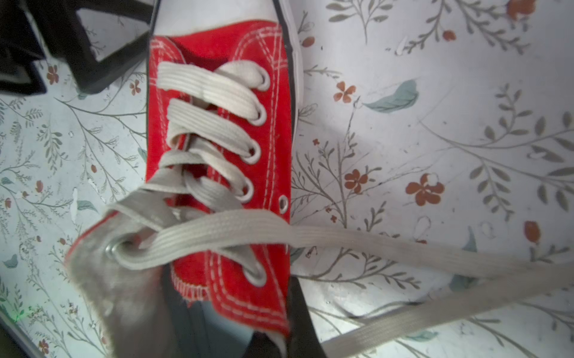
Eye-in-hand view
- In order to align with the shoe at (x=226, y=82), should the arm translate left or right?
- Left
- My hand camera: how far up or down to the shoe at (x=226, y=82) from my aim?
- 8.3 centimetres up
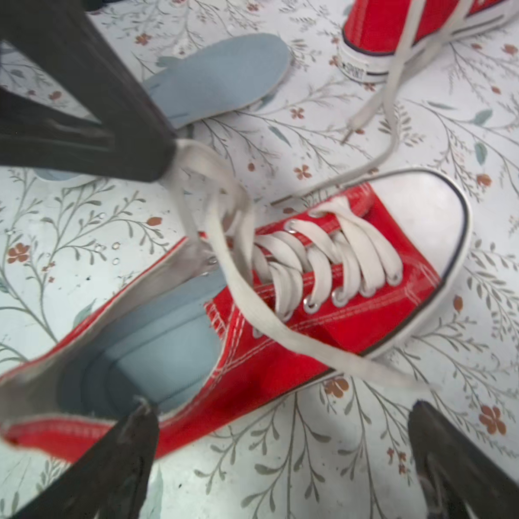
- In order to align with the shoe at (x=229, y=327), should the arm translate left or right?
- Left
- My hand camera: how far up or down to the shoe at (x=229, y=327) from my aim?
- 0.6 centimetres up
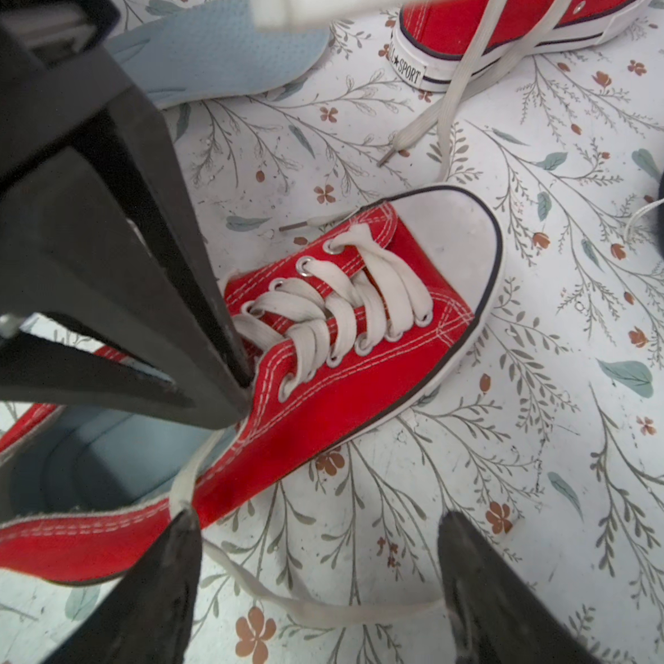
- In order to align with the shoe at (x=360, y=318), should the arm translate left or right?
- Right
- My hand camera: how far up or down to the shoe at (x=360, y=318) from my aim?
- 2.1 centimetres up
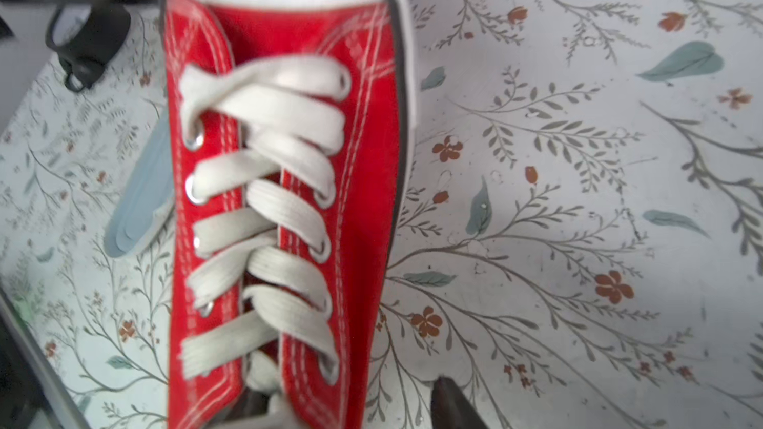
- In order to align with the shoe at (x=289, y=49), should the arm translate left or right?
- Left
- My hand camera: how far up or down to the shoe at (x=289, y=49) from my aim?
- 8.0 centimetres up
